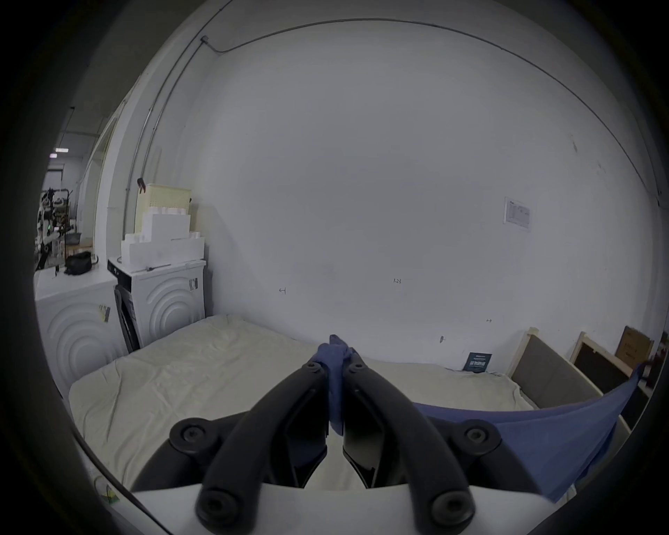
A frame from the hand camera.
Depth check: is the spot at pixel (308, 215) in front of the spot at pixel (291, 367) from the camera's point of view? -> no
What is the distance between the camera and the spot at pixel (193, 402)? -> ~481 millimetres
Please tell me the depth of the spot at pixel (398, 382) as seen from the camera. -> ~826 millimetres
